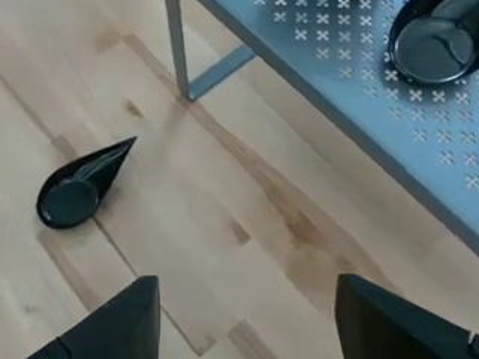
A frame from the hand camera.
left or right for the black teardrop plate seen at (77,186)
left
The black teardrop plate seen at (77,186) — how far ahead of the fingertips along the approach axis (cm)? Just the number.
27.3
